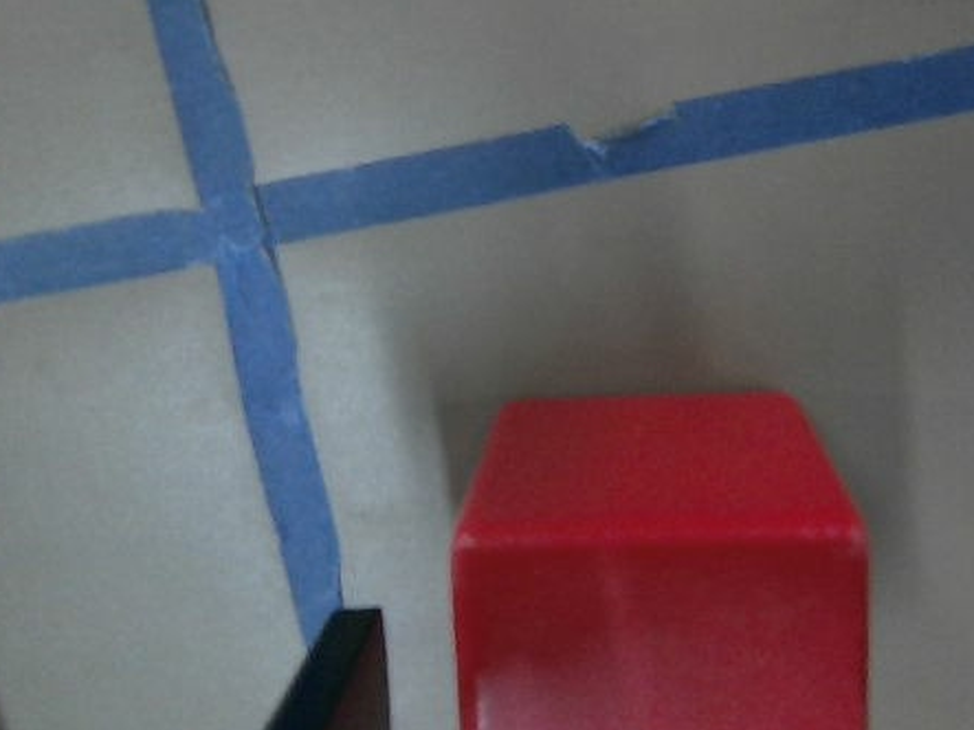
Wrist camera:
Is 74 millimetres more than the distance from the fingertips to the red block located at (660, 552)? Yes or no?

yes

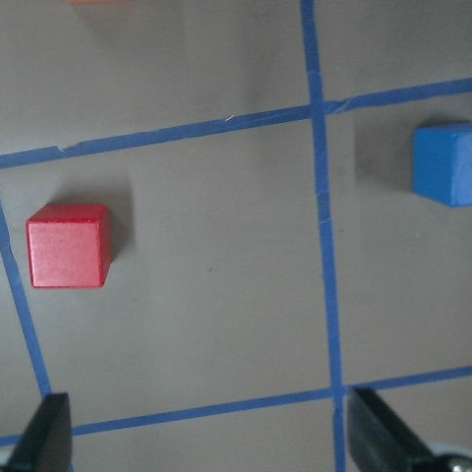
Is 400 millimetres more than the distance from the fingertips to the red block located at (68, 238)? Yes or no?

yes

